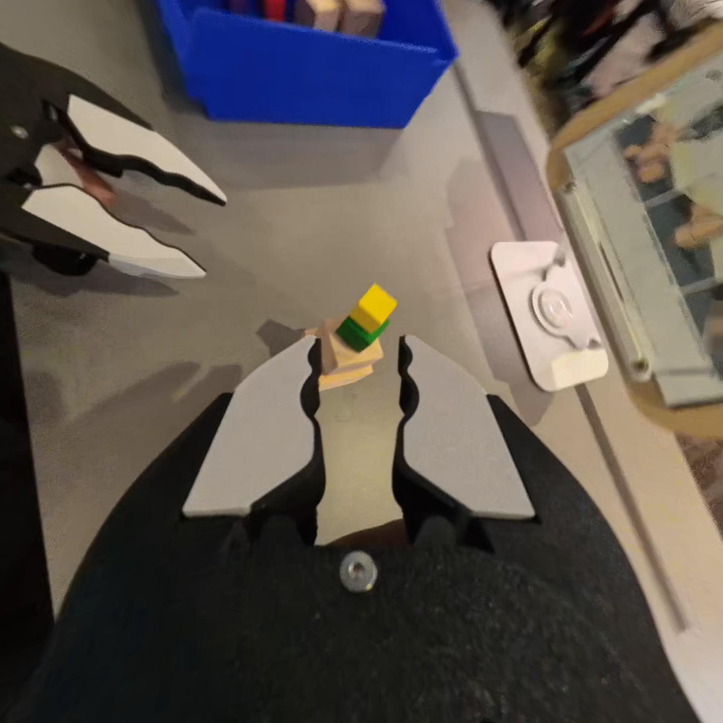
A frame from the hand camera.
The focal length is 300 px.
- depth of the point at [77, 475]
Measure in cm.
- 22.3 cm
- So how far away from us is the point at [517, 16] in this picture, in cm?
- 221.3 cm
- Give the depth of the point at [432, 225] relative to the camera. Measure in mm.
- 414 mm
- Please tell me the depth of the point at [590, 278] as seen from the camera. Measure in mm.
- 307 mm
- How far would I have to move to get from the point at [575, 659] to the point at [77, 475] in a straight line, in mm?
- 302 mm
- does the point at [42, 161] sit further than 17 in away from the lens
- no
